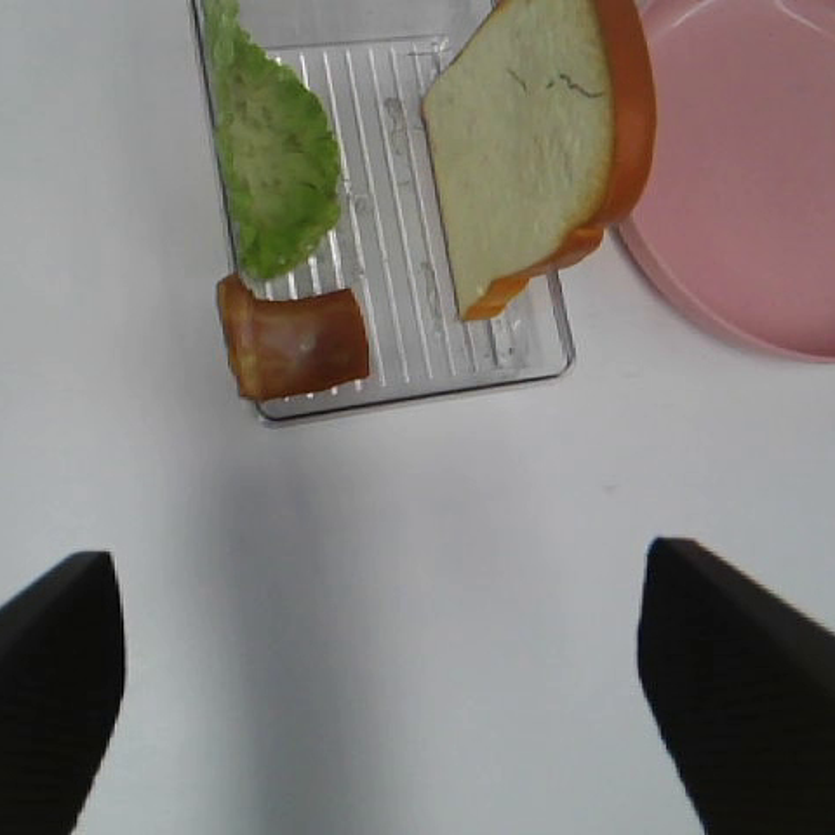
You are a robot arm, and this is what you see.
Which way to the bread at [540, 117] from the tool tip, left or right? right
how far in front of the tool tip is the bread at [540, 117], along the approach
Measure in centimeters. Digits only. 22.6
